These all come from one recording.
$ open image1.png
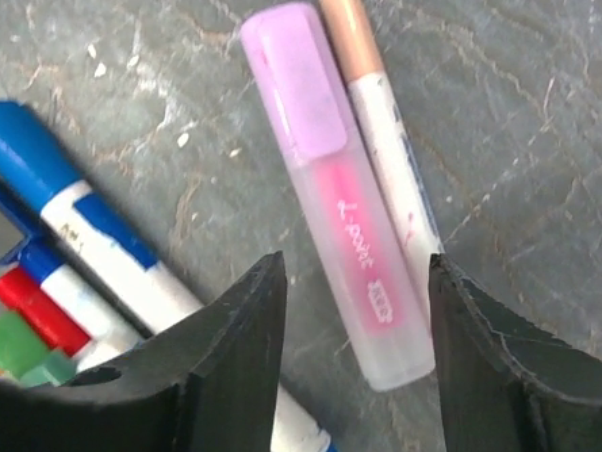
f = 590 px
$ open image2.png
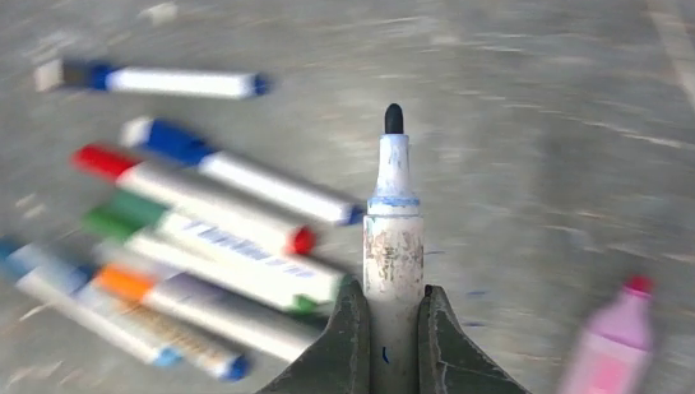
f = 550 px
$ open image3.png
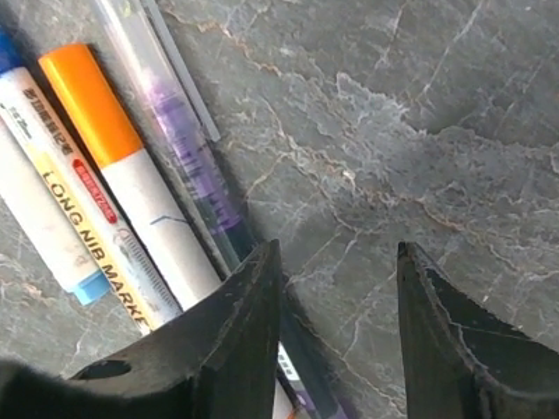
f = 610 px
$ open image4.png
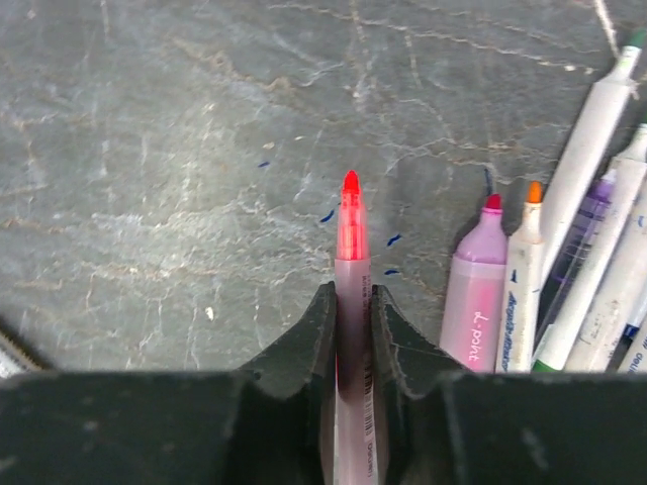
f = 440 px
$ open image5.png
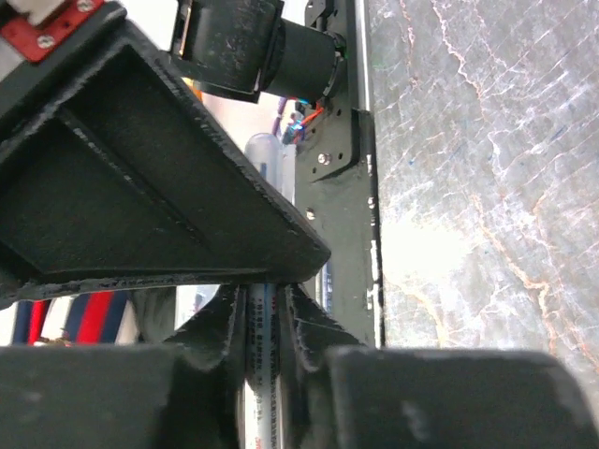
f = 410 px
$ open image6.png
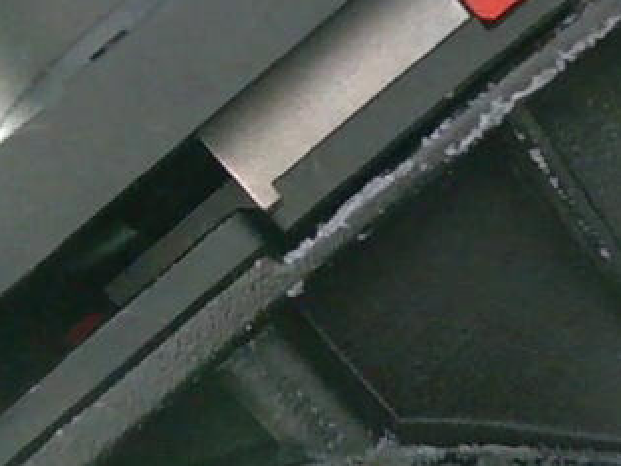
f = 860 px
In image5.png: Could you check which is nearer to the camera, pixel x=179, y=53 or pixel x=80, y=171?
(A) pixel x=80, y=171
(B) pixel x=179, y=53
A
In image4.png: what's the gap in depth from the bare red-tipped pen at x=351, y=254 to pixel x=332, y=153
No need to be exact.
4 cm.
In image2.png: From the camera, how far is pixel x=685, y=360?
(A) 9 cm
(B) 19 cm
B
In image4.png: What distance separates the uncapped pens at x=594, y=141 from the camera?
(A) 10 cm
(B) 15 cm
B
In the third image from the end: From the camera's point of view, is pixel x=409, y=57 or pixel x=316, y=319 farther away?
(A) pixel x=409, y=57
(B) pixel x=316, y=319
A
